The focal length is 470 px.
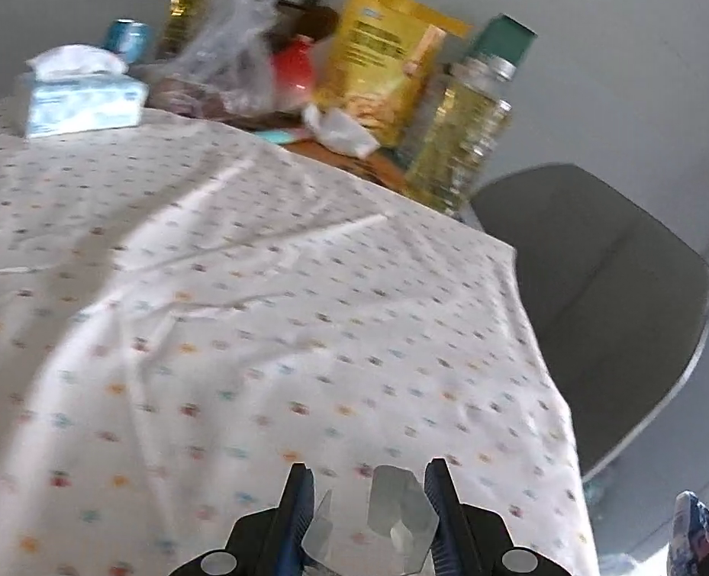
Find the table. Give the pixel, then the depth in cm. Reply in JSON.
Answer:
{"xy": [61, 327], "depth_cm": 20.9}

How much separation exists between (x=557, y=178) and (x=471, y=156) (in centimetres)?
29.7

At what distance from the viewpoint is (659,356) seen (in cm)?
57.8

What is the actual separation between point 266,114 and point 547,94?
0.624 meters

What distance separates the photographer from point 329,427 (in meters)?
0.230

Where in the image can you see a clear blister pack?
[366, 545]

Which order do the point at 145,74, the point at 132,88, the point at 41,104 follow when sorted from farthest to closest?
the point at 145,74
the point at 132,88
the point at 41,104

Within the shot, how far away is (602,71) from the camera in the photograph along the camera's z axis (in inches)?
33.91

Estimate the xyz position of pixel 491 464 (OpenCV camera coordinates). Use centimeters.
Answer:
(8.0, 10.1, 25.2)

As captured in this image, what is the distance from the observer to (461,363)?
12.95 inches

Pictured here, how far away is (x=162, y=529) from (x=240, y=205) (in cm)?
30.8

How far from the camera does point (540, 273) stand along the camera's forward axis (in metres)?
0.762

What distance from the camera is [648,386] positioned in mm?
570

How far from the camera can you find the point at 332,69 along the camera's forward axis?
74.2cm

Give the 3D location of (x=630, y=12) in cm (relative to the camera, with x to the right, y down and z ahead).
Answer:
(59.8, -64.5, 78.2)

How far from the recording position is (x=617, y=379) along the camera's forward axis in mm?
623

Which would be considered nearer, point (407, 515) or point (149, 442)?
point (407, 515)

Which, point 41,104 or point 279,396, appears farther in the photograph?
point 41,104

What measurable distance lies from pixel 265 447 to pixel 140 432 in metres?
0.058
